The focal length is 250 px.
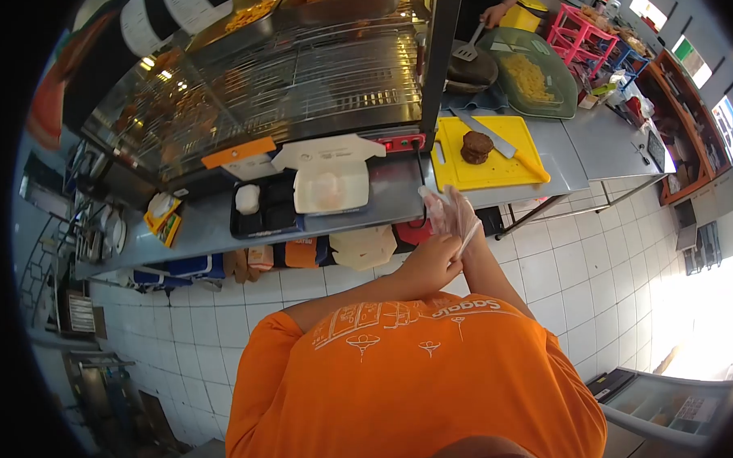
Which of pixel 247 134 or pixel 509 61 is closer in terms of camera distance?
pixel 247 134

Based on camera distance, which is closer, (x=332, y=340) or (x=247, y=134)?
(x=332, y=340)

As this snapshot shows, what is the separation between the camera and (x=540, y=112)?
64.3 cm

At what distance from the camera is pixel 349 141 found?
22.18 inches

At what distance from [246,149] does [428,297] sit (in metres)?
0.512

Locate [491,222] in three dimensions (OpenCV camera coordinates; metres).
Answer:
(0.738, -0.034, 1.337)

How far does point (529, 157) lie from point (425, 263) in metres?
0.533

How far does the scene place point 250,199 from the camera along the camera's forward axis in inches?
25.09

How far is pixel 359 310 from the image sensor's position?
0.842 ft

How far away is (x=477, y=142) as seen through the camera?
590 millimetres

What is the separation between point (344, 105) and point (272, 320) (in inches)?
21.04

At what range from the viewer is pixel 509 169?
2.004 feet

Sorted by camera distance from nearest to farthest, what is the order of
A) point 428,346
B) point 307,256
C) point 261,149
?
point 428,346 < point 261,149 < point 307,256

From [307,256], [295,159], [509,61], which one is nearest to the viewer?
[295,159]

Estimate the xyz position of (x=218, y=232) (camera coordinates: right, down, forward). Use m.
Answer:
(-0.514, 0.016, 0.752)

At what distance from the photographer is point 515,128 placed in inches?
24.83

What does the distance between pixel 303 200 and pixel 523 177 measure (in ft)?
2.049

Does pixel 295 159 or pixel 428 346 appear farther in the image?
pixel 295 159

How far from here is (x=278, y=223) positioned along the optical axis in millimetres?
681

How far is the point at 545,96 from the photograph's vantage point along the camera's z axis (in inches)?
24.61

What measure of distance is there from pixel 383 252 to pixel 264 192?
0.600 meters

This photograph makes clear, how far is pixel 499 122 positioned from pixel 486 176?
0.206 meters

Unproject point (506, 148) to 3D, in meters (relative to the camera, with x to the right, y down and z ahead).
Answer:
(0.404, -0.237, 0.616)
